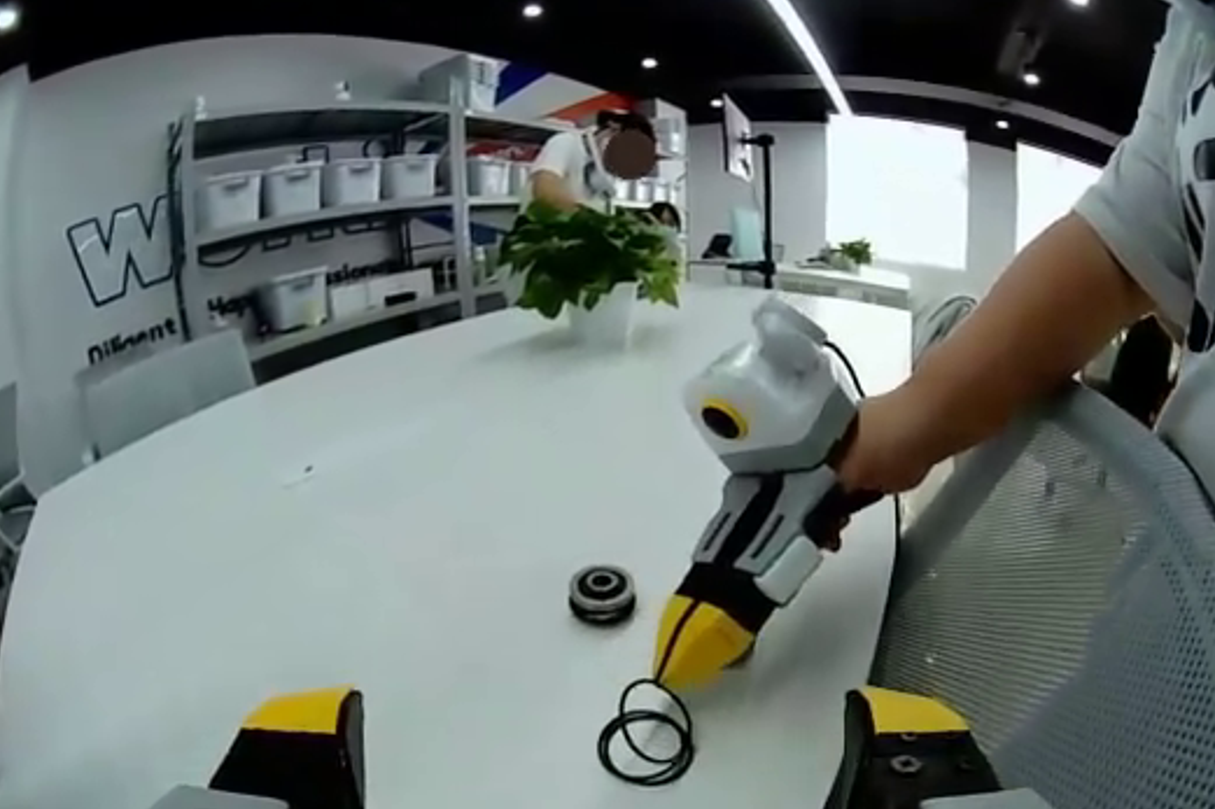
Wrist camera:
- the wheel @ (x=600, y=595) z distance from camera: 0.301 meters
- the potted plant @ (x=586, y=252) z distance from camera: 0.858 meters
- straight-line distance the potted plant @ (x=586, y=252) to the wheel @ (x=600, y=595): 0.740 meters
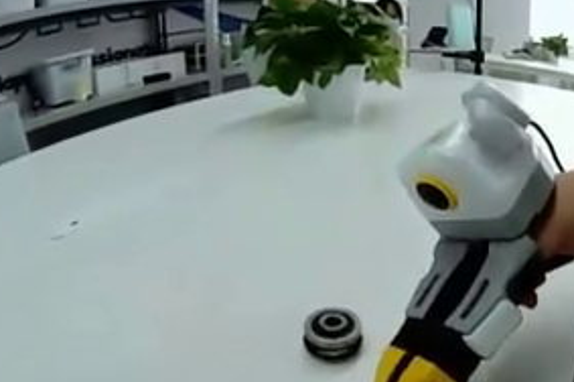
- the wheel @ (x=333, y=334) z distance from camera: 0.297 meters
